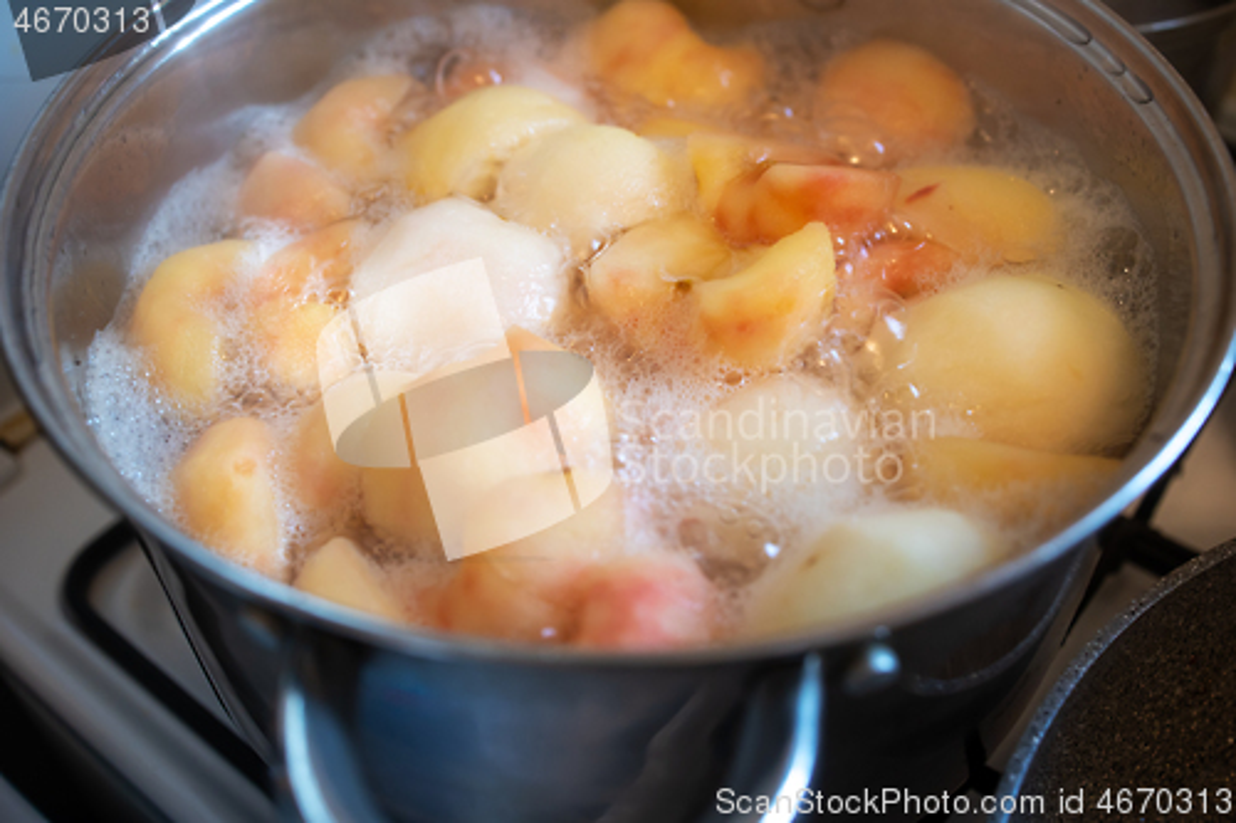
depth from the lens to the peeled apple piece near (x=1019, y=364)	31.1cm
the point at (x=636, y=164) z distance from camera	35.5cm
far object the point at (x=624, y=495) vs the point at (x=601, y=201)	the point at (x=601, y=201)
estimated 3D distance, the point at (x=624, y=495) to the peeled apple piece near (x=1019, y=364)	9.4cm
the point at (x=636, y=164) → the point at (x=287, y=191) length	9.3cm
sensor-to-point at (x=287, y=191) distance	36.7cm
